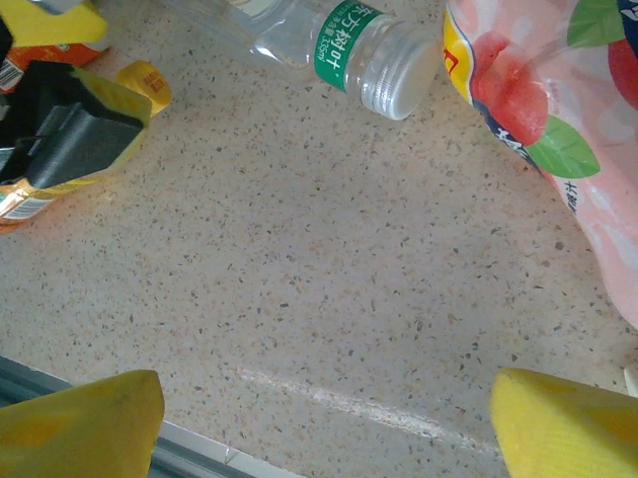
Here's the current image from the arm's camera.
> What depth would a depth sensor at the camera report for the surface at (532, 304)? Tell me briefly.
Maybe 18.7 cm.
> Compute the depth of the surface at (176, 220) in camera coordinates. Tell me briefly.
27.1 cm from the camera.
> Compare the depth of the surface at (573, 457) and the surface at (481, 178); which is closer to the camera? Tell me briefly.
That's the surface at (573, 457).
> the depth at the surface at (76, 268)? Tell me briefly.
The depth is 30.6 cm.
